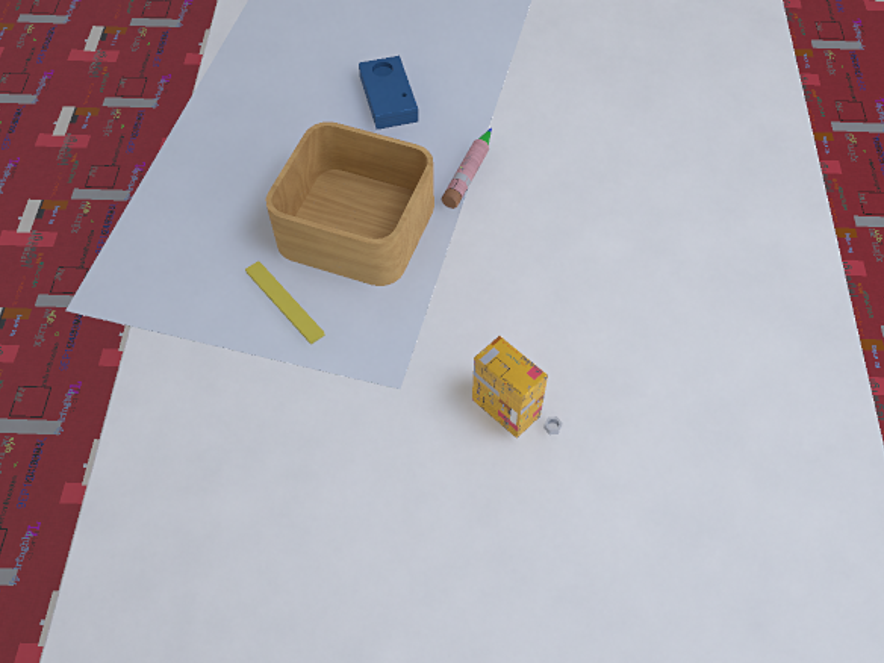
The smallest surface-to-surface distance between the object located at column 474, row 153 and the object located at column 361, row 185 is 0.7cm.
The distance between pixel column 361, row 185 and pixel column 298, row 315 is 15.7cm.
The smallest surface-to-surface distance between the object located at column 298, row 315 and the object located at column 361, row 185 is 2.1cm.
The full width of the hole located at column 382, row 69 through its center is 2.2cm.
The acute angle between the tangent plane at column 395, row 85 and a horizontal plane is 1°.
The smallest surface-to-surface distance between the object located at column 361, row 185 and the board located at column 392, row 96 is 5.9cm.
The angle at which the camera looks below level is 57°.
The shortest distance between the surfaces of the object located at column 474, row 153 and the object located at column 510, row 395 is 18.4cm.
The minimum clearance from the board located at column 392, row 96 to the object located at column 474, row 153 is 6.6cm.
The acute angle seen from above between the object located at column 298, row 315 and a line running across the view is 50°.
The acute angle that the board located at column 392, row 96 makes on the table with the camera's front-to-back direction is 14°.
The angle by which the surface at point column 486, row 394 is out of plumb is 0°.
